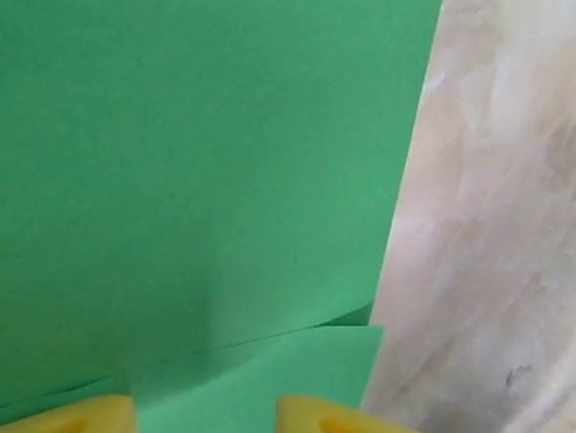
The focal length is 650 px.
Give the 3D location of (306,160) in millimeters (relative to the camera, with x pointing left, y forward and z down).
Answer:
(-3, 99, -9)

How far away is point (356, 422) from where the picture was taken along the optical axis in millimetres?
83

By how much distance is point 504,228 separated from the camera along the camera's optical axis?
15.7 cm

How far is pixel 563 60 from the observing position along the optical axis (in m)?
0.151

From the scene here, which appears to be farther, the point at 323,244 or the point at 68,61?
the point at 323,244

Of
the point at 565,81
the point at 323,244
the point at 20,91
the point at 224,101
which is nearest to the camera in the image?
the point at 20,91

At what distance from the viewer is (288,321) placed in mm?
109

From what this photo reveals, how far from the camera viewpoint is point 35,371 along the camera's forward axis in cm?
7.7

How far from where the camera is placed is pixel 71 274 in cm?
7.6

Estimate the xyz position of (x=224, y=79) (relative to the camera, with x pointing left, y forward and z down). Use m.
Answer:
(0.008, 0.083, -0.018)

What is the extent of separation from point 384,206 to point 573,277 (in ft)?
0.336

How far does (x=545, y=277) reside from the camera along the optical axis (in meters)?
0.183

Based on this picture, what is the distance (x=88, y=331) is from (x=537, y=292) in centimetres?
13.5

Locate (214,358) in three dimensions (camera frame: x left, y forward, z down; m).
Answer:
(0.011, 0.099, 0.021)

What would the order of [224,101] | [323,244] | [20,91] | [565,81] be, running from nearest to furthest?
1. [20,91]
2. [224,101]
3. [323,244]
4. [565,81]

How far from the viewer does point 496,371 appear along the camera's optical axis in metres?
0.180

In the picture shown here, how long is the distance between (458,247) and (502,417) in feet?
0.241

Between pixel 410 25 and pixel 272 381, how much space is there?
0.207ft

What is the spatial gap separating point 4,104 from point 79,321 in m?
0.029

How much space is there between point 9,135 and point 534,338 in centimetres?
16.4

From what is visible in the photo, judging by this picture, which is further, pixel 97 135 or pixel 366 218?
pixel 366 218

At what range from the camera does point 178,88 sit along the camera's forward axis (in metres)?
0.079

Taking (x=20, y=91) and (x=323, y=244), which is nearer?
(x=20, y=91)
